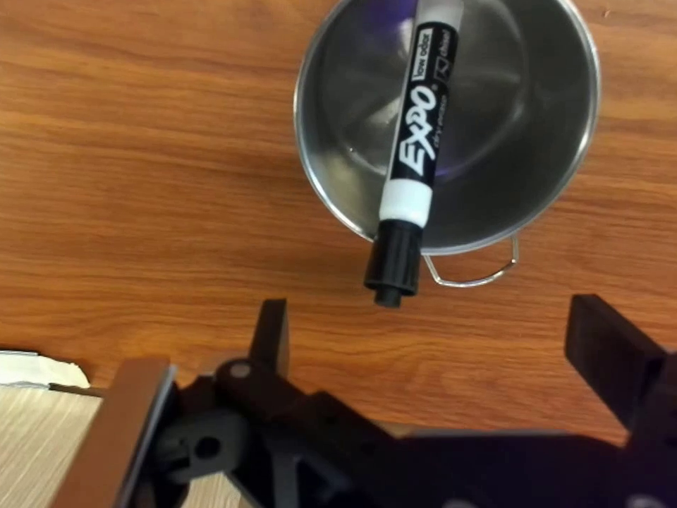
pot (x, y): column 547, row 134
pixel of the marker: column 415, row 134
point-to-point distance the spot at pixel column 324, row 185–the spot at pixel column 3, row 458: 24.2 centimeters
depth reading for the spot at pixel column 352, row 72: 21.5 centimeters
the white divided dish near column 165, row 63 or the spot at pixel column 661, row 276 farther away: No white divided dish in view
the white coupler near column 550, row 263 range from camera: Not visible
